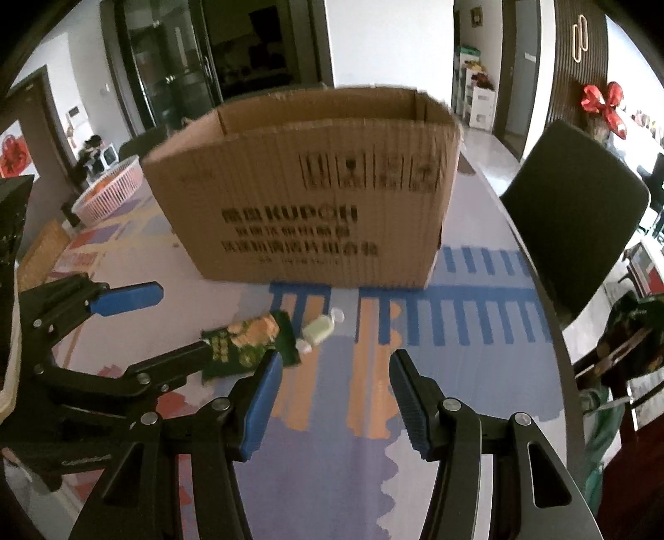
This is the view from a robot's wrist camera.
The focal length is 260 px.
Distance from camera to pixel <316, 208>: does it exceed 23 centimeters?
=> No.
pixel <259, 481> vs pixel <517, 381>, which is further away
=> Pixel <517, 381>.
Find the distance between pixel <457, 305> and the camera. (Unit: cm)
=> 21.4 centimeters.
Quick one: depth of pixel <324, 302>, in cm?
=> 23.0 centimeters.
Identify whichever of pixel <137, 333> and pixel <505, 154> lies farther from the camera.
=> Pixel <505, 154>.
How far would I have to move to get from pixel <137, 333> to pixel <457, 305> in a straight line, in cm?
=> 34.0 centimeters.
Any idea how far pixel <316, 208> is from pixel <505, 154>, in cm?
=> 296.6 centimeters.
